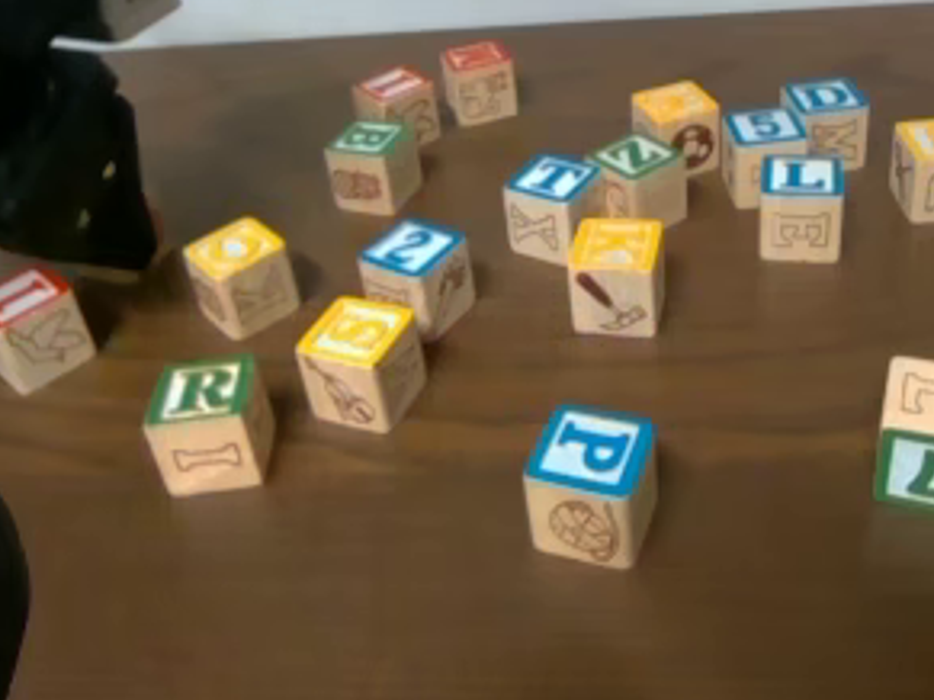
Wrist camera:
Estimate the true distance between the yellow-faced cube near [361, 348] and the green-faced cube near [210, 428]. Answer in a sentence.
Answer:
The segment joining the yellow-faced cube near [361, 348] and the green-faced cube near [210, 428] has a length of 51 millimeters.
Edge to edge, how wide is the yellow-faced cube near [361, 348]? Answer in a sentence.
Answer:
The yellow-faced cube near [361, 348] measures 44 millimeters across.
